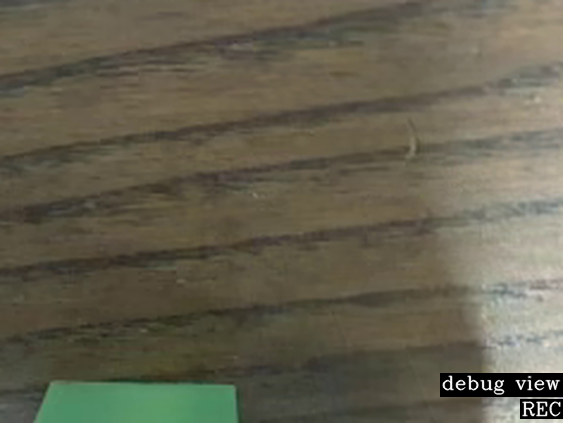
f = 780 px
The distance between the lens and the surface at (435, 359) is 0.111 metres.
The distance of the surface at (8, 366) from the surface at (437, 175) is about 0.063 metres.
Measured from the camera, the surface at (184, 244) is 0.103 metres away.
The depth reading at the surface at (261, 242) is 0.104 metres.
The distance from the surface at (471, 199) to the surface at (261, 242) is 0.028 metres.
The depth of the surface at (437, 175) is 0.105 metres.
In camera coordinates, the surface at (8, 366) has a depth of 0.104 metres.
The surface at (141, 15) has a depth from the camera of 0.097 metres.
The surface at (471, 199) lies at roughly 0.106 metres from the camera.
